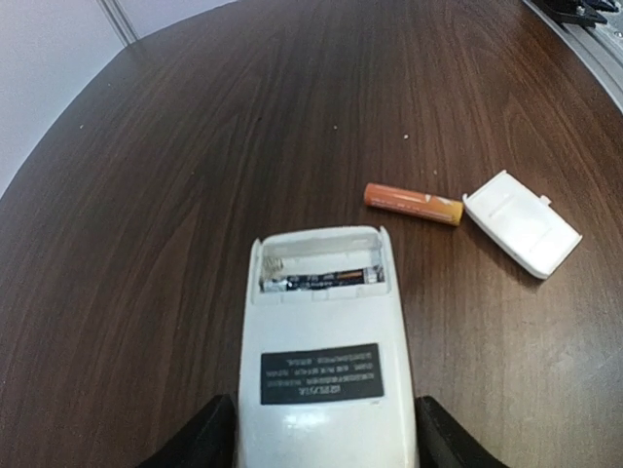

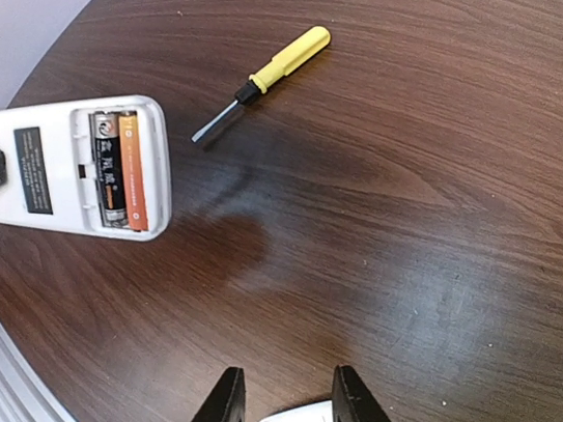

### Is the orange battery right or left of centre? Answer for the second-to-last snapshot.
Right.

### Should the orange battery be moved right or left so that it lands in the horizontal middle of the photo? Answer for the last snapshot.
Right.

